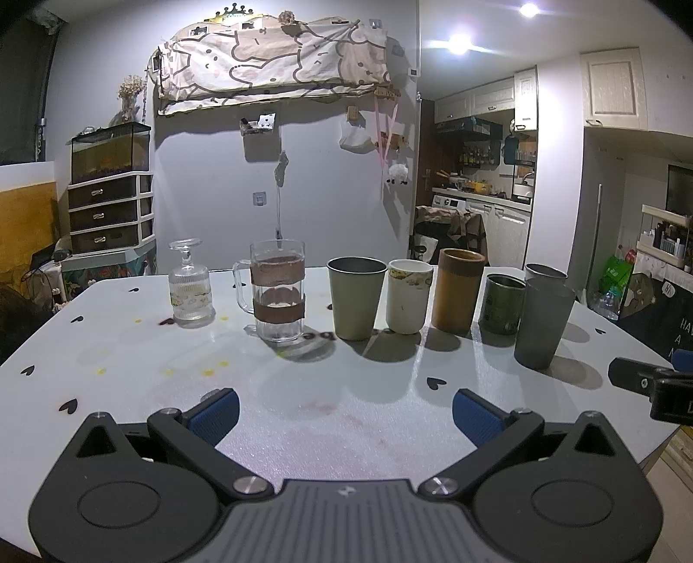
Input: What's the biggest dimension of the olive cup @ (355, 299)? A rough figure will do.
Output: About 5 inches.
Input: Teleop here, how wide is the white cup @ (408, 297) so I can set the jaws? A rough figure will do.
Output: I'd say 2 inches.
Input: What's the range from the camera to the olive cup @ (355, 299)? A rough figure will do.
Output: It's 17 inches away.
Input: What is the length of the white cup @ (408, 297) at its widest or tallest, whichever is longer? A rough figure will do.
Output: Estimated 4 inches.
Input: For the olive cup @ (355, 299), is its width over 4.5 inches?
Output: no
Input: Work out which of the white cup @ (408, 297) and the grey tumbler is closer to the camera.
Output: It looks like the grey tumbler is nearer.
Input: Now determine: the white table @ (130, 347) or the green tin, which is farther from the camera?
Output: That's the green tin.
Input: For this image, determine the depth of the brown cup @ (459, 290). A rough figure will do.
Output: 18 inches or so.
